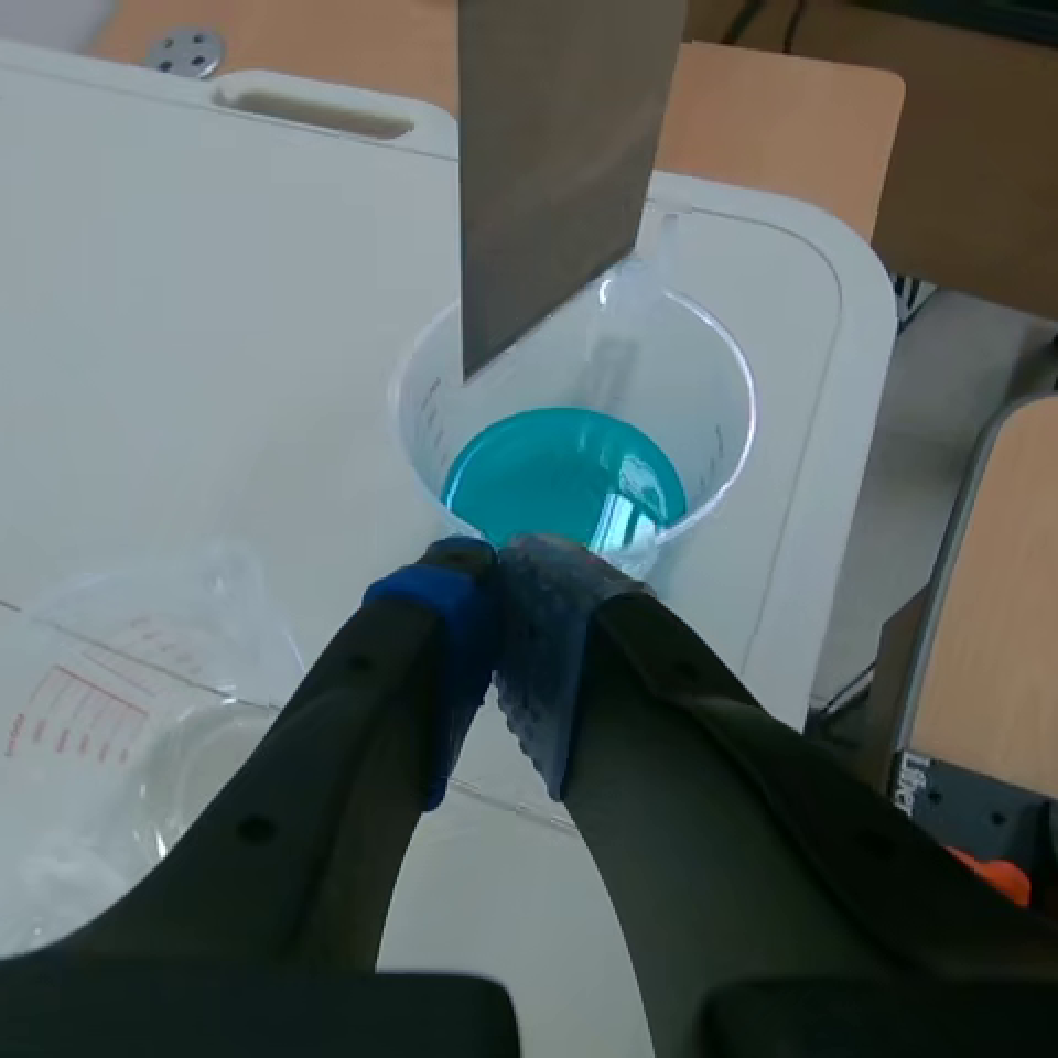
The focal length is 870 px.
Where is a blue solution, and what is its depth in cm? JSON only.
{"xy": [578, 474], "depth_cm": 28.4}
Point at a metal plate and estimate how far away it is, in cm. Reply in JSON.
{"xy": [538, 109], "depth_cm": 11.2}
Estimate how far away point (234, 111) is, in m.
0.41
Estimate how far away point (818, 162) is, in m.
0.60
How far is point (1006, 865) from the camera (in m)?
0.40
